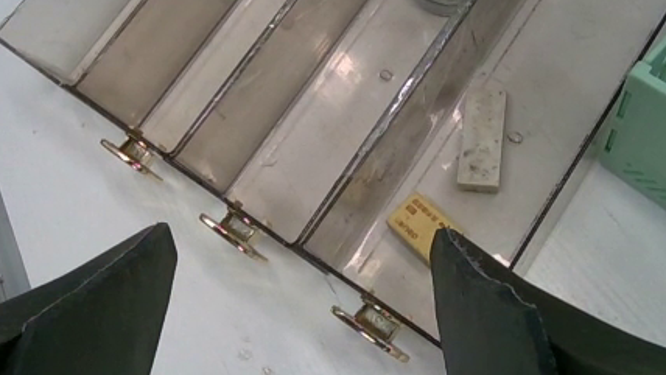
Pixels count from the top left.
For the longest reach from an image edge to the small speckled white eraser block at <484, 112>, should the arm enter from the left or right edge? left
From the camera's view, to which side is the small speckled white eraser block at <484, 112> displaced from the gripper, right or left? right
